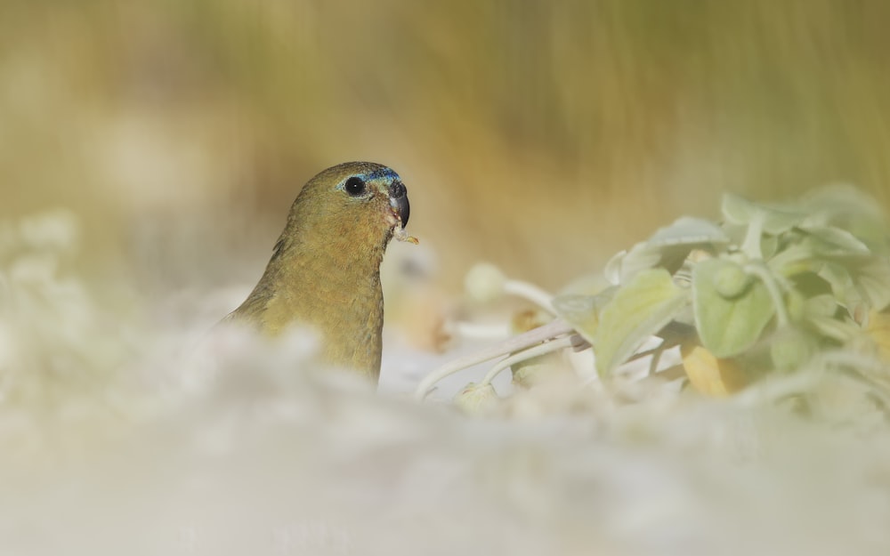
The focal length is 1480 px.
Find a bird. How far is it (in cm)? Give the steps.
Pixel: (333, 265)
Endpoints: (322, 359), (367, 162)
Span in the image = √((367 − 322)² + (359 − 162)²) = 202 px
Physical span ≈ 6.5 cm
Depth = focal length × physical span ÷ span in the image = 1480 × 6.5 ÷ 202 = 47.6 cm
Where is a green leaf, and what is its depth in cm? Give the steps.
Pixel: (665, 248)
Endpoints: (605, 274), (718, 226)
Span in the image = √((718 − 605)² + (274 − 226)²) = 123 px
Physical span ≈ 3.1 cm
Depth = focal length × physical span ÷ span in the image = 1480 × 3.1 ÷ 123 = 37.3 cm
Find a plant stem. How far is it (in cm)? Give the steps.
Pixel: (492, 354)
Endpoints: (414, 391), (569, 324)
Span in the image = √((569 − 414)² + (391 − 324)²) = 169 px
Physical span ≈ 4.4 cm
Depth = focal length × physical span ÷ span in the image = 1480 × 4.4 ÷ 169 = 38.5 cm
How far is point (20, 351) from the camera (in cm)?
37.1
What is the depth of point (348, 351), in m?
0.450
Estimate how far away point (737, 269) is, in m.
0.356
